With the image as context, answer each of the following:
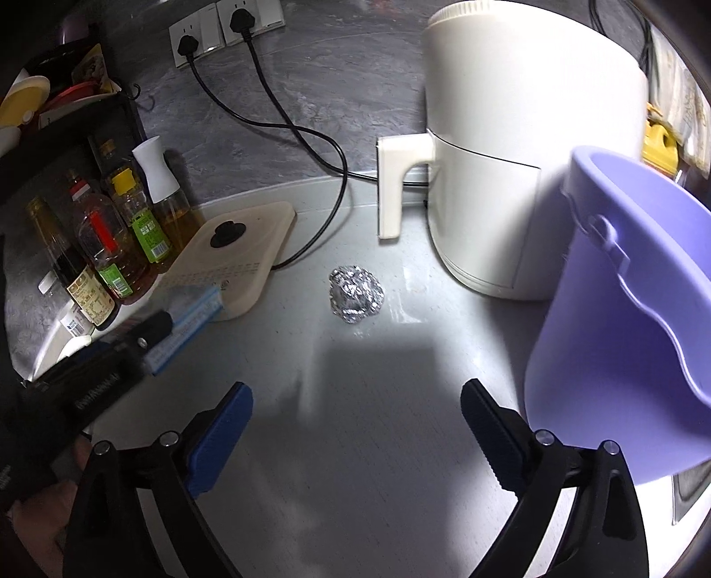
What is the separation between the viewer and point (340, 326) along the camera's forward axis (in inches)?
9.81

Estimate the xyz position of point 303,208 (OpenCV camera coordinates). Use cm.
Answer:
(-8.1, -15.2, 40.6)

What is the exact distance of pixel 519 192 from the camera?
0.153 meters

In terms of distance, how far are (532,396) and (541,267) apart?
0.106 metres

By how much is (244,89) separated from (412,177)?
28.3 centimetres

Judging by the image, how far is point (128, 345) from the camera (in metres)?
0.115

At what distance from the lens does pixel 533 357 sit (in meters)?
0.164

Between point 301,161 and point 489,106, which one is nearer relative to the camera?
point 489,106

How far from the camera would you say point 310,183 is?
37.9 cm

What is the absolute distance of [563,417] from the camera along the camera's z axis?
106 mm

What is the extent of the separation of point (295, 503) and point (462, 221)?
0.820ft

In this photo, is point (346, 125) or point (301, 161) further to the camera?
point (301, 161)

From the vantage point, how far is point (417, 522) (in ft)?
0.420

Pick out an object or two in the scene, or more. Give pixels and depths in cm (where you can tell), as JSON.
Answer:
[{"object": "crumpled foil ball", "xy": [356, 294], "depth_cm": 23.1}, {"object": "white air fryer", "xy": [525, 156], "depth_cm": 13.4}, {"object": "purple bin", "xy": [631, 311]}]

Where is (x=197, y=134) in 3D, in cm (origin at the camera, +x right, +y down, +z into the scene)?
(-25.2, -27.1, 31.8)

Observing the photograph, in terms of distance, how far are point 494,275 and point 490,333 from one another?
0.050 meters

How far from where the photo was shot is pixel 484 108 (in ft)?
0.424

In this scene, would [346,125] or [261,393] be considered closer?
[261,393]
